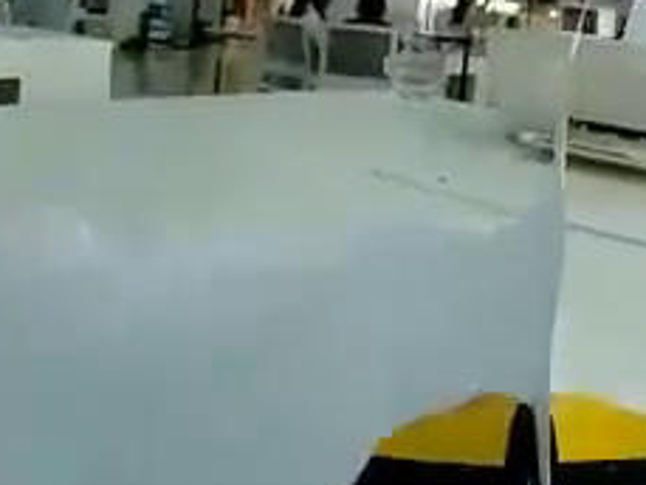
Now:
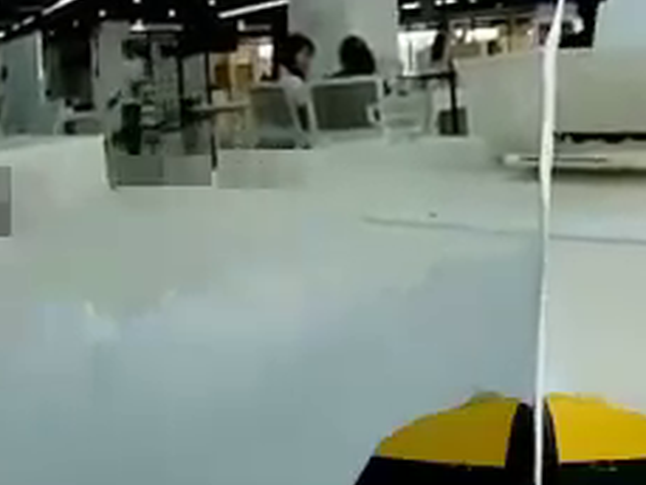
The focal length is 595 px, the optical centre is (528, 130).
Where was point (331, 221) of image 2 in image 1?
[339, 170]
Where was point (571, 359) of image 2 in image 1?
[573, 354]
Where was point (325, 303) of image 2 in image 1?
[330, 257]
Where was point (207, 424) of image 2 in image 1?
[200, 369]
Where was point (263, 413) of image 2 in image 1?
[261, 366]
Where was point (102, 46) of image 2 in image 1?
out of view
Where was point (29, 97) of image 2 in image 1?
out of view
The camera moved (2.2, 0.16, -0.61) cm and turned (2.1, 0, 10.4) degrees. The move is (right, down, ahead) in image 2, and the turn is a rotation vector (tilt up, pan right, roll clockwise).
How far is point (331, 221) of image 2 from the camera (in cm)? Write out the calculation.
In image 1: (339, 170)
Lens distortion: too large to triangulate
Depth by eye ≈ 53.1 cm
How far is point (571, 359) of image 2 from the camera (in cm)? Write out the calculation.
In image 1: (573, 354)
Lens distortion: too large to triangulate
Depth by eye ≈ 25.4 cm
